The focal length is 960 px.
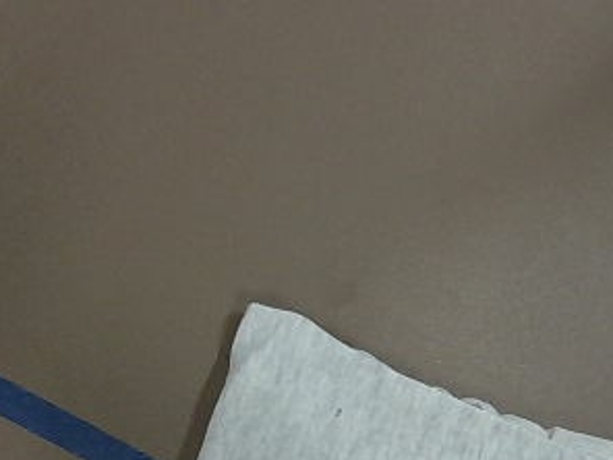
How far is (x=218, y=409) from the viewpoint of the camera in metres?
0.30

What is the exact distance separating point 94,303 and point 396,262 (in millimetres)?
111

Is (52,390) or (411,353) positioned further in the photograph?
(411,353)

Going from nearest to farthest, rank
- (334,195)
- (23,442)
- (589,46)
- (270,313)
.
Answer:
1. (23,442)
2. (270,313)
3. (334,195)
4. (589,46)

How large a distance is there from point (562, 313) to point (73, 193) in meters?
0.19

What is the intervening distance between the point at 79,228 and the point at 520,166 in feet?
0.59

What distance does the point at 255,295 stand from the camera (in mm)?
323

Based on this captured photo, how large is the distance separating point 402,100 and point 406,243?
5.8 cm

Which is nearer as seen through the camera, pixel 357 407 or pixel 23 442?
pixel 23 442

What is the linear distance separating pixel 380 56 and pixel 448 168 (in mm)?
50

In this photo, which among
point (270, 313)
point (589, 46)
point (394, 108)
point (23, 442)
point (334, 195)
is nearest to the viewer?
point (23, 442)

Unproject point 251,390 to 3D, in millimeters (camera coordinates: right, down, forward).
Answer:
(-18, 52, 307)

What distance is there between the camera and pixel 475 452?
0.33 m

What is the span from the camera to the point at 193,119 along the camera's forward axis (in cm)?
33.5

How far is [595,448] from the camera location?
1.170ft

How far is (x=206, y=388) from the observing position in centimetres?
30.5

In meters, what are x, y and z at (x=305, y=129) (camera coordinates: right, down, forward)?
(0.000, -0.036, 0.352)

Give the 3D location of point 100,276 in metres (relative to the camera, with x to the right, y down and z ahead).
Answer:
(-0.065, 0.015, 0.304)

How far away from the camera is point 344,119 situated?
36.0 cm

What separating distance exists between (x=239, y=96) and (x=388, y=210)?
0.222 ft

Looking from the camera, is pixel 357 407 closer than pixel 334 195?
Yes

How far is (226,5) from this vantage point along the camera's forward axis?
356mm

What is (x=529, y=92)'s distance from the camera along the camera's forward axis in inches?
15.85
